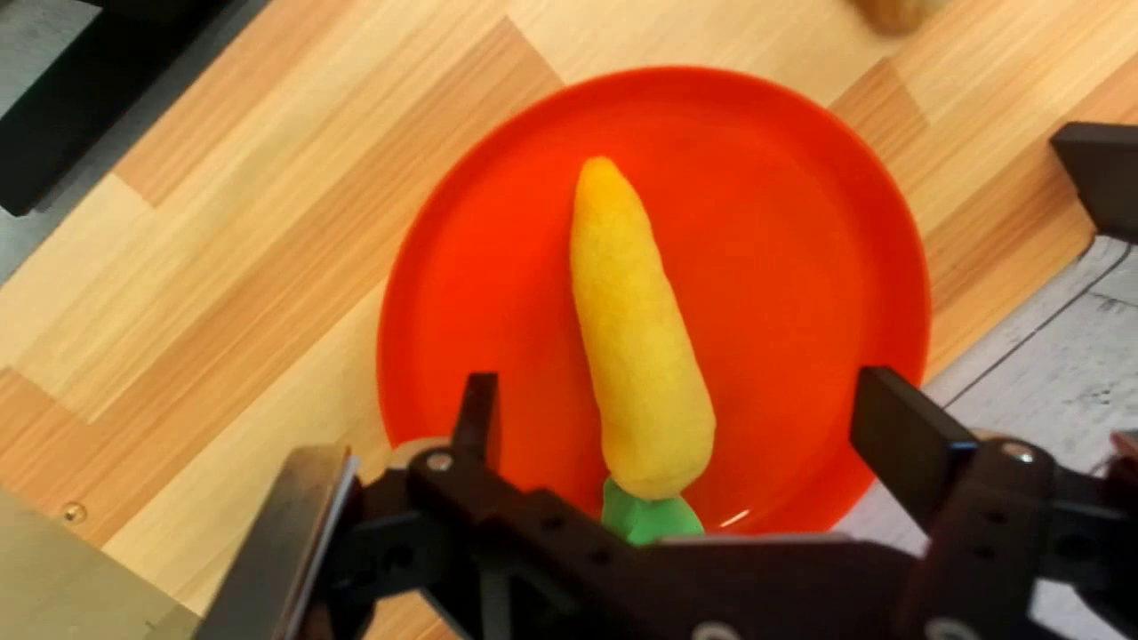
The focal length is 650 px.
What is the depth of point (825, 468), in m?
0.246
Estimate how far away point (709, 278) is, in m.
0.226
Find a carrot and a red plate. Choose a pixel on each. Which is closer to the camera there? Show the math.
Carrot: at (640, 329), depth ≈ 19.9 cm
Red plate: at (783, 248), depth ≈ 22.7 cm
Depths: 19.9 < 22.7
Answer: carrot
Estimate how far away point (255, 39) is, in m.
0.192
